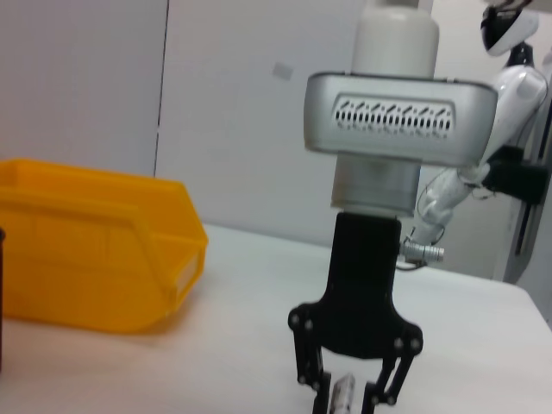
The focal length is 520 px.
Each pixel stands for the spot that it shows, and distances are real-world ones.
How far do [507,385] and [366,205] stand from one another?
10.30 inches

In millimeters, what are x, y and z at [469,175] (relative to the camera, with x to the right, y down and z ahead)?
(694, -117, 1839)

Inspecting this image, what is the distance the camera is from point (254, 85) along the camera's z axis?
0.83 metres

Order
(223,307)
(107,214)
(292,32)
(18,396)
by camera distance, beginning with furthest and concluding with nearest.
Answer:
(292,32), (223,307), (107,214), (18,396)

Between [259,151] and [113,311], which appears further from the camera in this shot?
[259,151]

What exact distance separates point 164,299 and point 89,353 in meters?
0.07

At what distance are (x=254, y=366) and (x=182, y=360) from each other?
0.06m

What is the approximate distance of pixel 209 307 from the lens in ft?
1.78

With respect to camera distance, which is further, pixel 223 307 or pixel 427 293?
pixel 427 293

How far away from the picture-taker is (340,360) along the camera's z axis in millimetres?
466

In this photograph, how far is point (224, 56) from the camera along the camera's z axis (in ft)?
2.73

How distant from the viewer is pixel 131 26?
75.2 centimetres

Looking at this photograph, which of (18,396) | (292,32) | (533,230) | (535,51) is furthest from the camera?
(535,51)

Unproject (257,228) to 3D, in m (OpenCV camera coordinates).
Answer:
(-0.021, 0.033, 0.869)

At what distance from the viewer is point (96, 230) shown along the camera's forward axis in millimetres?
431

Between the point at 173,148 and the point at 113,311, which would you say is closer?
the point at 113,311

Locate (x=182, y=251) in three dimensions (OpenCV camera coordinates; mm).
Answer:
(-91, 44, 547)

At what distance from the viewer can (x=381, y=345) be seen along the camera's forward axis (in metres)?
0.32

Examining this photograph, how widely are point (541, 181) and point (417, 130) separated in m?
1.83

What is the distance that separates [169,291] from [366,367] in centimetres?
18.3

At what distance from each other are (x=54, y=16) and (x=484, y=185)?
63.85 inches

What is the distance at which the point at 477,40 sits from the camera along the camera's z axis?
7.481ft

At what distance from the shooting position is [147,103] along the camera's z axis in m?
0.83
